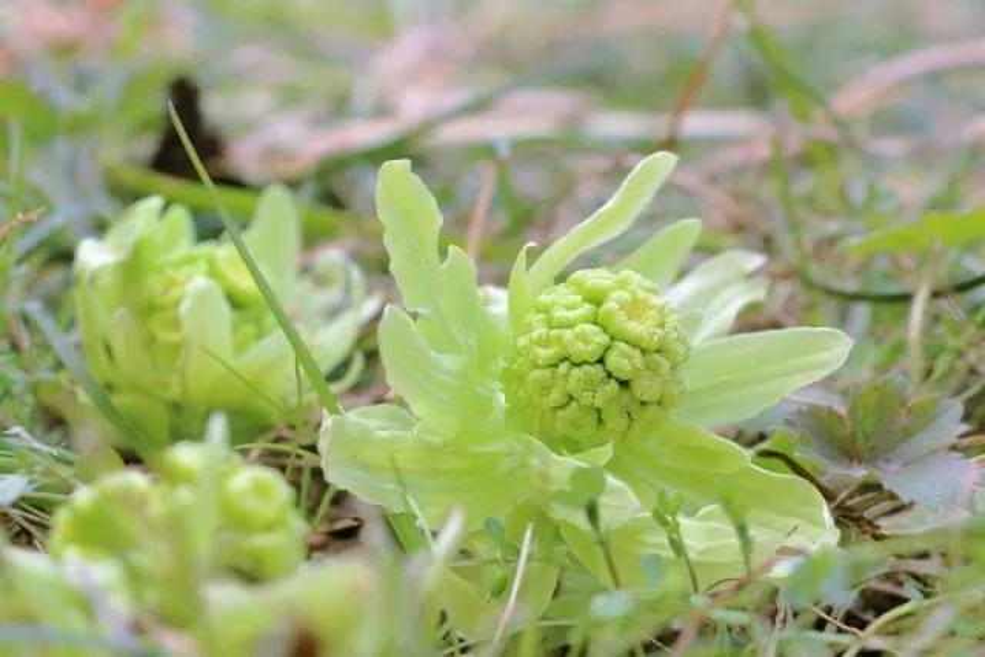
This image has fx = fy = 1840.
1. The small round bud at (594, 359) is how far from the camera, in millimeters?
around 278 mm
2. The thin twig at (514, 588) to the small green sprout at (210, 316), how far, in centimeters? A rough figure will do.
around 9 cm
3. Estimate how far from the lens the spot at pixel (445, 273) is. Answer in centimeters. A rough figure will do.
around 29 cm
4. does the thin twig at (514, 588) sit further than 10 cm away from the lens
yes
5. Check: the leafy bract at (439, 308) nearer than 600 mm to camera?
yes
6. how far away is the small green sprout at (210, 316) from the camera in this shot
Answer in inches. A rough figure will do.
around 13 in
